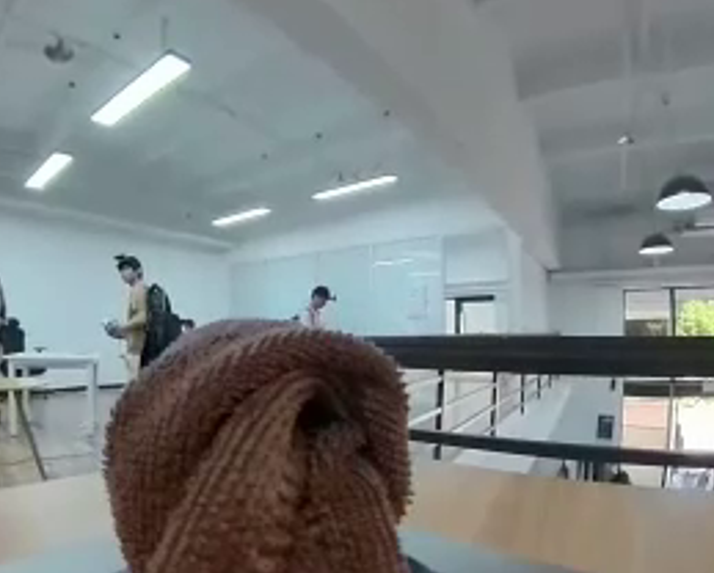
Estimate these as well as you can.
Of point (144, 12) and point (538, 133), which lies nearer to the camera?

Point (144, 12) sits closer.

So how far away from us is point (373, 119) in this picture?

I'd say 17.9 ft.

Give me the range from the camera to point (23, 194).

Approximately 17.1 ft.

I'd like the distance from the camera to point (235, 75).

Close to 13.9 ft.

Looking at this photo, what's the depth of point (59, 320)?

Around 19.3 ft.

